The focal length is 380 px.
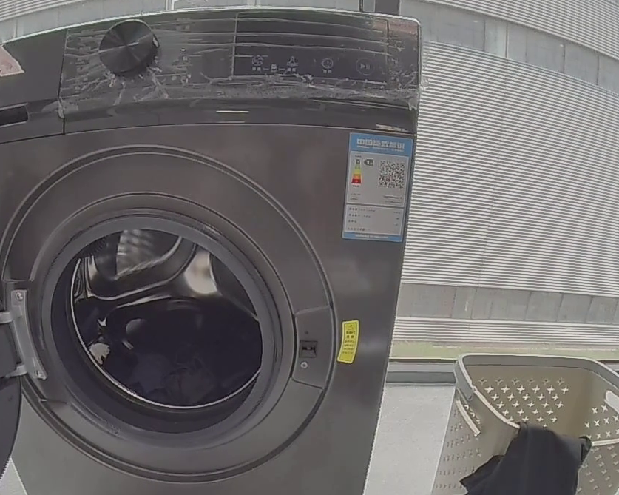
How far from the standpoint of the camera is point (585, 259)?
128.8 centimetres

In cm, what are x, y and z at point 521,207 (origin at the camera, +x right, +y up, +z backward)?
(70.4, 15.5, -122.1)

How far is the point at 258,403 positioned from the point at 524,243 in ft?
3.786

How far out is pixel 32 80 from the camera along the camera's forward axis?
35.9 cm

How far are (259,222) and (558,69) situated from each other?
1.256 meters

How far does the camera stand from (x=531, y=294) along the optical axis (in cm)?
130.6

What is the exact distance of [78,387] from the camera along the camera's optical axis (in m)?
0.450

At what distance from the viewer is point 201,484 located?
0.475 meters

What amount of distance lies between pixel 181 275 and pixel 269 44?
0.426 metres

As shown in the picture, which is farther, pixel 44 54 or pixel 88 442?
pixel 88 442

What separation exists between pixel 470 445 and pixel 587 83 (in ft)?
4.133

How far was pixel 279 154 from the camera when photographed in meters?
0.396

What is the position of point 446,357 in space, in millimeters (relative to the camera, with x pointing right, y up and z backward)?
(504, -383, -1326)

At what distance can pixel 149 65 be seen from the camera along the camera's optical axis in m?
0.365

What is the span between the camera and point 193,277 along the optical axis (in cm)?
67.5

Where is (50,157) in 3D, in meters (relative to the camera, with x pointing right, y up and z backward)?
(-0.284, 0.113, -0.383)

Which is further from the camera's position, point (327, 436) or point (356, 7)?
point (356, 7)

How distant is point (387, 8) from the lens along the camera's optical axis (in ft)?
3.150

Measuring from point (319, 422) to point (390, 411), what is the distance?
71.4cm

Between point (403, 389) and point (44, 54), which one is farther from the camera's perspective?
point (403, 389)

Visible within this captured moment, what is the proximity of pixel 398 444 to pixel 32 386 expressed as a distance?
870mm

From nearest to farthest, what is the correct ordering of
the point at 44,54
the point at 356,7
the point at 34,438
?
the point at 44,54 < the point at 34,438 < the point at 356,7

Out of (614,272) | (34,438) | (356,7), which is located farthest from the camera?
(614,272)
